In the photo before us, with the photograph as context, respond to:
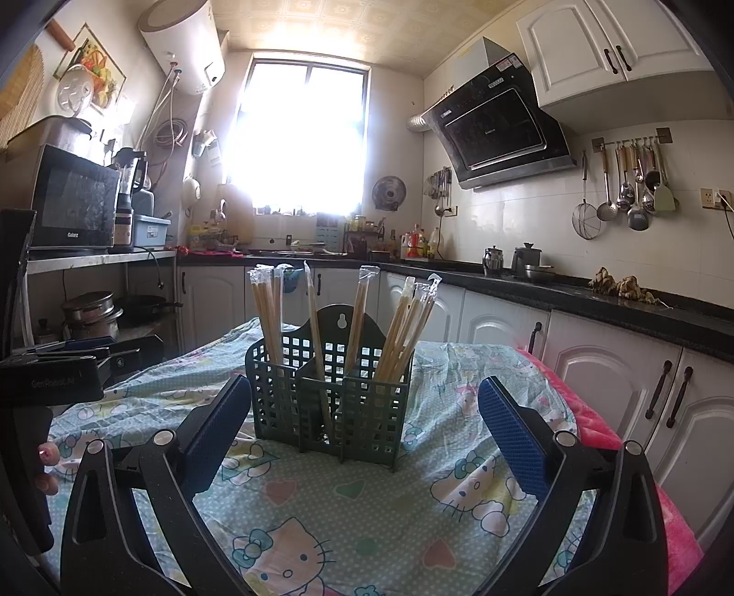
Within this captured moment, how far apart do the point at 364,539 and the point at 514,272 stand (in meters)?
1.29

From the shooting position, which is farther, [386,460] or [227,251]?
[227,251]

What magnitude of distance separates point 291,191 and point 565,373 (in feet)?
7.10

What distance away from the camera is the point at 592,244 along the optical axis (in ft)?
2.99

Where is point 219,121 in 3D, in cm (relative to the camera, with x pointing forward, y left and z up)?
(172.5, 118.4, 146.1)

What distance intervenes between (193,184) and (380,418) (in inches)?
80.35

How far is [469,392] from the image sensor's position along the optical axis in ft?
1.47

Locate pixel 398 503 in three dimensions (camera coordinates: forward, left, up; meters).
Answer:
(0.217, -0.032, -0.192)

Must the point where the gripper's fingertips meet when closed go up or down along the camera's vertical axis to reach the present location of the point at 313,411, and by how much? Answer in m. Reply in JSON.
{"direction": "down", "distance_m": 0.082}

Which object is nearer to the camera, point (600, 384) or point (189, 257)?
point (600, 384)

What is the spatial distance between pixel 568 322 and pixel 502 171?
1.12m

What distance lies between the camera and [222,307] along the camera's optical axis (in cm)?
150.8

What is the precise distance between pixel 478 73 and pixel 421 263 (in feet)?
3.67

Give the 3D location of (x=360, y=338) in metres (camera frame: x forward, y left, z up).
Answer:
(0.329, 0.005, -0.044)

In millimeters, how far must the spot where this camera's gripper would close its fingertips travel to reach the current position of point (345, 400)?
155

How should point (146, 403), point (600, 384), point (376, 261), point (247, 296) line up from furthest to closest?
point (376, 261)
point (247, 296)
point (600, 384)
point (146, 403)

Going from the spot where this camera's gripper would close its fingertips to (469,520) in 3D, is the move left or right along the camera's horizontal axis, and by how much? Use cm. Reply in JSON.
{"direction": "right", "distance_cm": 9.5}

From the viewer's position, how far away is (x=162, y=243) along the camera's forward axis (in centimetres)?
125.6

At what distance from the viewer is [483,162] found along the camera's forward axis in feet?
4.70

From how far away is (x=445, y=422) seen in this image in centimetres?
35.5

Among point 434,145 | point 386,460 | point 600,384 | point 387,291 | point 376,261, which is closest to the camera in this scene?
point 386,460

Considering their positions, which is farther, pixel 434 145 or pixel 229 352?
pixel 434 145

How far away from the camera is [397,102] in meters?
2.17

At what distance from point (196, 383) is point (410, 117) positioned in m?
2.71

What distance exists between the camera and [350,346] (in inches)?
12.78

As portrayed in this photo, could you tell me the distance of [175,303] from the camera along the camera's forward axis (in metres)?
1.14

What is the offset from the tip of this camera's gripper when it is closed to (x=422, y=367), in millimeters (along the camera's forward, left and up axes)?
(418, -115, -97)
